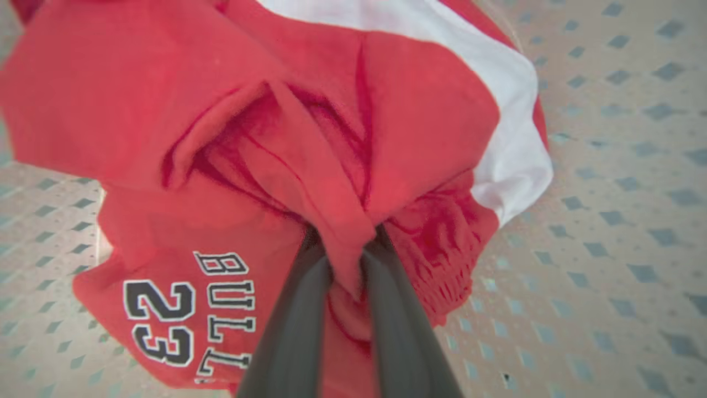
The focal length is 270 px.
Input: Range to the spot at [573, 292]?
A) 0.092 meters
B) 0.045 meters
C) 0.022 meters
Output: A)
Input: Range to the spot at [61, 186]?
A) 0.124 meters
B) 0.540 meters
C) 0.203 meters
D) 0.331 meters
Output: A)
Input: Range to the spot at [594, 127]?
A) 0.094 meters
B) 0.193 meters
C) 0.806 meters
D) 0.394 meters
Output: A)
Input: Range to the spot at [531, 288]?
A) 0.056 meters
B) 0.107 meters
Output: B)
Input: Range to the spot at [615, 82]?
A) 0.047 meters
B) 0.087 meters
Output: B)
